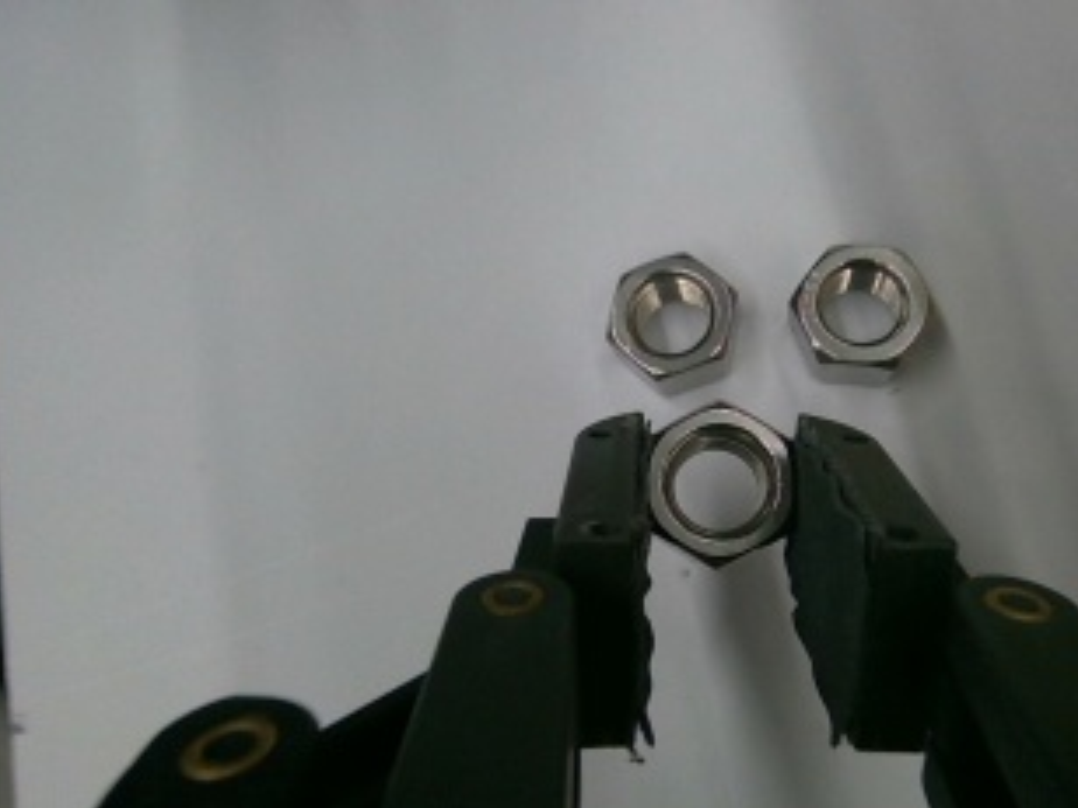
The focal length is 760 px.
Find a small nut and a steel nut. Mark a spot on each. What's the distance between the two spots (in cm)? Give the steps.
Small nut: at (673, 281), depth ~ 13.5 cm
Steel nut: at (719, 428), depth ~ 10.6 cm
Gap across the image ~ 2.6 cm
Depth gap = 13.5 - 10.6 = 2.9 cm
Straight-line distance = sqrt(gap across the image**2 + depth gap**2) = sqrt(2.6**2 + 2.9**2) = 3.9 cm
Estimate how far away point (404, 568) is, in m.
0.14
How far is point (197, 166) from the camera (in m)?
0.16
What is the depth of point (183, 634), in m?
0.14
